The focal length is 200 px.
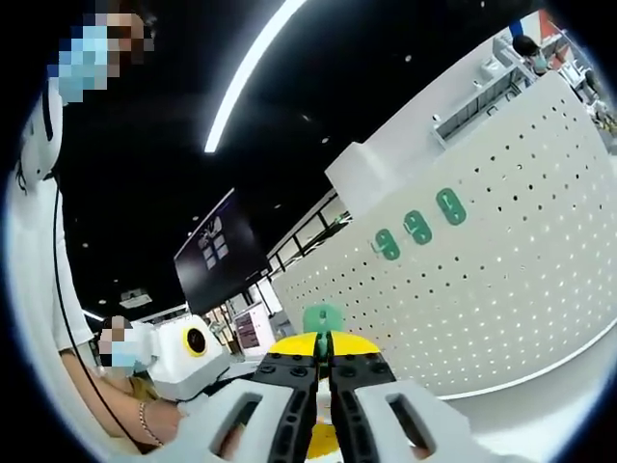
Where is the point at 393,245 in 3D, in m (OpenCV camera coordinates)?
(0.101, 0.012, 0.267)

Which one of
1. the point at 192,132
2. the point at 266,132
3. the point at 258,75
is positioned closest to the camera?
the point at 258,75

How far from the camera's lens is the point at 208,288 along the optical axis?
0.777 meters

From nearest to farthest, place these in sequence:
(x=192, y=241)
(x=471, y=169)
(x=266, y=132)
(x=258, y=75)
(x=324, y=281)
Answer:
1. (x=471, y=169)
2. (x=324, y=281)
3. (x=192, y=241)
4. (x=258, y=75)
5. (x=266, y=132)

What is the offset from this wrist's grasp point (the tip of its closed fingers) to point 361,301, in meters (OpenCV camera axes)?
(0.057, 0.052, 0.197)

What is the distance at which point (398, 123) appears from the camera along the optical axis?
2.383 meters

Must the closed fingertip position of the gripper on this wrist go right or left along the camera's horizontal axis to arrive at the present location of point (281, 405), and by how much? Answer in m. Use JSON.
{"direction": "left", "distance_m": 0.023}

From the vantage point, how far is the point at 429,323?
24.6 centimetres

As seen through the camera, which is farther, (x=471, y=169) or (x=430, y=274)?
(x=430, y=274)

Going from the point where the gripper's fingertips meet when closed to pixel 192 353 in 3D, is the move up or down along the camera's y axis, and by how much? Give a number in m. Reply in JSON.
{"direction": "down", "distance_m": 0.040}

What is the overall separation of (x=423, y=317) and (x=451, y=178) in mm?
193

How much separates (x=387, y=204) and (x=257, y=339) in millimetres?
779

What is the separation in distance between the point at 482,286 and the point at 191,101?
2.260m

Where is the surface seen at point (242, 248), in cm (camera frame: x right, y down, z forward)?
(-27.7, 4.1, 69.2)

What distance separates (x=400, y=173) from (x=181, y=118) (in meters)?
2.749

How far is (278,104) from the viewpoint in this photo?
1914mm

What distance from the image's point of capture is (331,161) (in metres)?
3.254

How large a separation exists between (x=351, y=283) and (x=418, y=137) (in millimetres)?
2684

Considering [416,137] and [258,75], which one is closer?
[258,75]

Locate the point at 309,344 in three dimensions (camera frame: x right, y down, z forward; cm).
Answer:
(-0.5, 5.2, 8.9)

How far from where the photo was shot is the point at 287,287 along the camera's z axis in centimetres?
46.4

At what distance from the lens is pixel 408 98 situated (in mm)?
2243

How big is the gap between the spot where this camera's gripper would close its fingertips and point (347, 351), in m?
0.045

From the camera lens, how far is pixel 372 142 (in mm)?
2749

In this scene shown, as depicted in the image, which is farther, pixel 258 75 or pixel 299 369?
pixel 258 75

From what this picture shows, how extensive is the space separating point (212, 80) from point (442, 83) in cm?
269.6

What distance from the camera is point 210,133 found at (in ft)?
4.779
